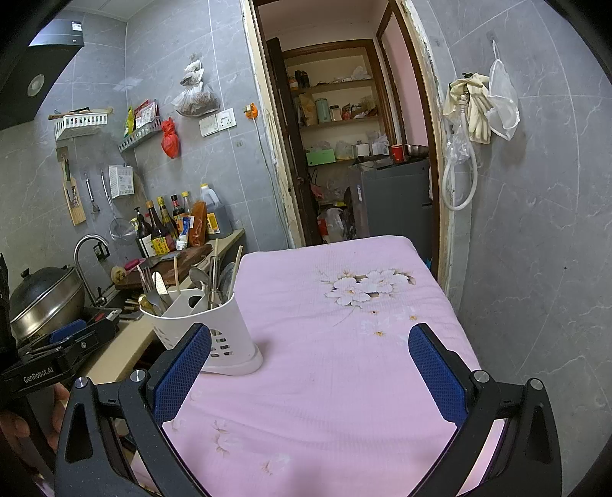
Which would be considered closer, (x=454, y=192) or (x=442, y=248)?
(x=454, y=192)

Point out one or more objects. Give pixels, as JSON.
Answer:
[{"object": "steel pot", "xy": [46, 302]}, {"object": "caddy", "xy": [214, 329]}]

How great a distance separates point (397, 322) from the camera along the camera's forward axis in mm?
359

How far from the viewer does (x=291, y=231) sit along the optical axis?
1049mm

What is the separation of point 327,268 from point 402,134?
68.92 inches

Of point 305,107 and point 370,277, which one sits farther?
point 305,107

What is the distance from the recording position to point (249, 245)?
1.09 meters

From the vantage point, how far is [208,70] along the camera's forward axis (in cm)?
72.6

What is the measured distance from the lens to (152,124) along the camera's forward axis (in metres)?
0.77

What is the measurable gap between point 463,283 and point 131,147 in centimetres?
187.1

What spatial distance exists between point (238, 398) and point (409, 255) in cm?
48.3

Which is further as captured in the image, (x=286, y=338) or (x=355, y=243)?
(x=355, y=243)

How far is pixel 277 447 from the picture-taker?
0.636 feet

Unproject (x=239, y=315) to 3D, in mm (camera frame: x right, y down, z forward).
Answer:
(-95, 80, 311)

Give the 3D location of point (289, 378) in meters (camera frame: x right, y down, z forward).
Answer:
(-0.026, 0.173, 0.306)

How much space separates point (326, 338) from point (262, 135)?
0.84 metres

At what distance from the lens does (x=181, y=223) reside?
0.99 m

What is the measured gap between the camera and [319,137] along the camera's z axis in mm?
2043
